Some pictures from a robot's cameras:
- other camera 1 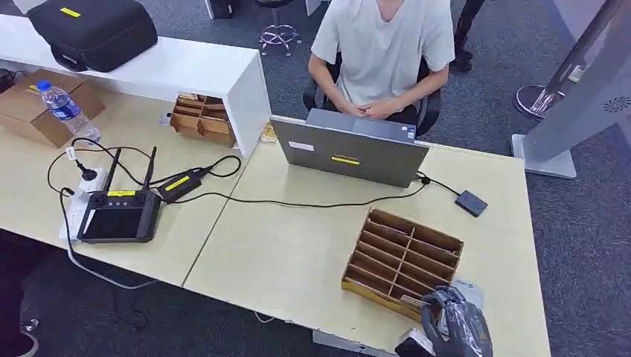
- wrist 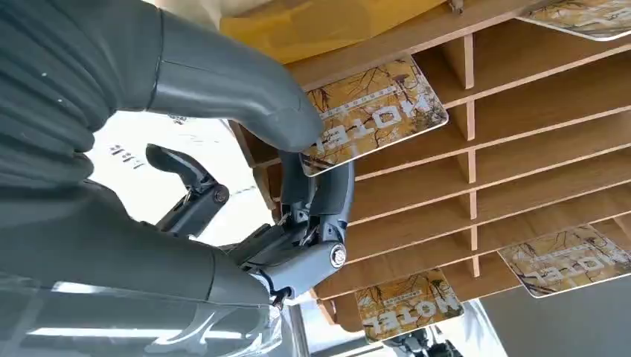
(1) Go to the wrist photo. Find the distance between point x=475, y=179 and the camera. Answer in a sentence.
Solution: The estimated depth of point x=475, y=179 from the camera is 17.2 cm.
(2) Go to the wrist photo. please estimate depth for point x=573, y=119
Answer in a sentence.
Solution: Seen from the camera, point x=573, y=119 lies at a depth of 15.0 cm.
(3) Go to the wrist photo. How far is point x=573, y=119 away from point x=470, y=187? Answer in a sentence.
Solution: distance from point x=573, y=119 to point x=470, y=187 is roughly 5.5 cm
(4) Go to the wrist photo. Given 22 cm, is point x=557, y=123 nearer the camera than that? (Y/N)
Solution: Y
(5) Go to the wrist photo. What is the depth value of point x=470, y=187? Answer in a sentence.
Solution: Point x=470, y=187 sits 17.1 cm from the camera.
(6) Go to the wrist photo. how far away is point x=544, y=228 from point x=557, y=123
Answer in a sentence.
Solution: Going straight from point x=557, y=123 to point x=544, y=228 covers 7.8 cm.
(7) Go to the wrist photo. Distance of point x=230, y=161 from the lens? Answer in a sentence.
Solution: Seen from the camera, point x=230, y=161 lies at a depth of 22.4 cm.
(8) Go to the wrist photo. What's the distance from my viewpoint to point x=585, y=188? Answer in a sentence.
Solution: Measured from the camera, point x=585, y=188 is 17.9 cm away.
